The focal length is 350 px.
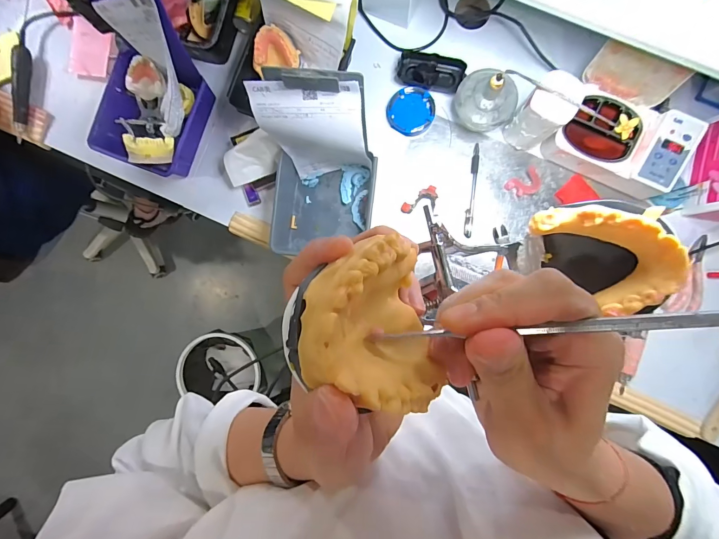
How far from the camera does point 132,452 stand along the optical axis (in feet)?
0.96

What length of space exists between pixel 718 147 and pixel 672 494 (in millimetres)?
554

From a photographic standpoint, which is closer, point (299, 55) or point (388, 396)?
point (388, 396)

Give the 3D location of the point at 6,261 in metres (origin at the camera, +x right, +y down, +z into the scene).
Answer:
(-0.920, -0.021, 0.907)

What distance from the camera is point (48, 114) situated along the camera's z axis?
2.102 feet

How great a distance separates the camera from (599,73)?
0.53 metres

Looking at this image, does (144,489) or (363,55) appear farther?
(363,55)

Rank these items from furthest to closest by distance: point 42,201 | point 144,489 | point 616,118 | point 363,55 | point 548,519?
1. point 42,201
2. point 363,55
3. point 616,118
4. point 144,489
5. point 548,519

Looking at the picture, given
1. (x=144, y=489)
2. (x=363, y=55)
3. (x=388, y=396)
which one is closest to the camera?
(x=388, y=396)

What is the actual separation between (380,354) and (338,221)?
46.9cm

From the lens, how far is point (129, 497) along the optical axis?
0.24 m

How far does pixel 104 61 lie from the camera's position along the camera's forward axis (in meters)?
0.63

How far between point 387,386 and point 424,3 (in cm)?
68.9

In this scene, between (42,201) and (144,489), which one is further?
(42,201)

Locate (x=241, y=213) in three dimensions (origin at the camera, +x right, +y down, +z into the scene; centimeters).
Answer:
(-21.0, -10.1, 62.1)

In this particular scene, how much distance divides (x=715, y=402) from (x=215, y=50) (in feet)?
3.29

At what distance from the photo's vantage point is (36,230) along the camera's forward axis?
0.92m

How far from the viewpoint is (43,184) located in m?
0.87

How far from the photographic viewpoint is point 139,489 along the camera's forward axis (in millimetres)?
244

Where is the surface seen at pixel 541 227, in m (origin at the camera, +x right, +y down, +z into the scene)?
(0.100, -0.023, 0.190)

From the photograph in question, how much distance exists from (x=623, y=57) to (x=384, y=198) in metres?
0.40

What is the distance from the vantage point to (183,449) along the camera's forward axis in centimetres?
26.6

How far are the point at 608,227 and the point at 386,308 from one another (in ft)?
0.41
